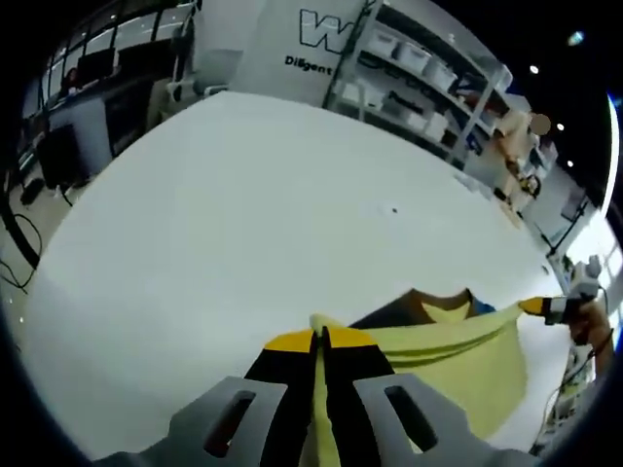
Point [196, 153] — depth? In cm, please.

Its depth is about 27.1 cm.

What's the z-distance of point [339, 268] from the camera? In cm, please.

Roughly 20.6 cm.

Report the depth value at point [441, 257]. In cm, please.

The camera is 27.8 cm from point [441, 257].

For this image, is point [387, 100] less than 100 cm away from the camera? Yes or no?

No

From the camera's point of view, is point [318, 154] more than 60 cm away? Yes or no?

No

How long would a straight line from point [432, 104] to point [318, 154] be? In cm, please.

My estimate is 273.7 cm.

